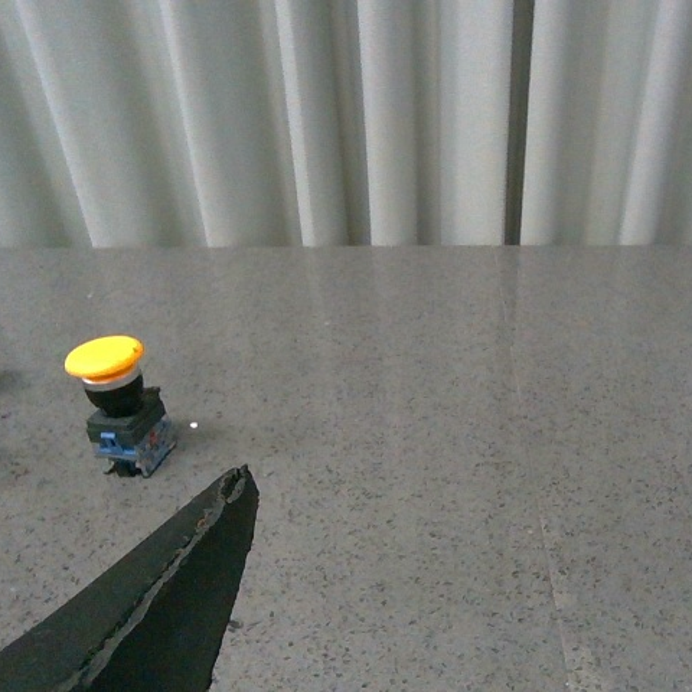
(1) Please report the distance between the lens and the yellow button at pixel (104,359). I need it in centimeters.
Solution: 30.0 centimeters
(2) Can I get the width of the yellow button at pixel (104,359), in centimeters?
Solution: 3.7 centimeters
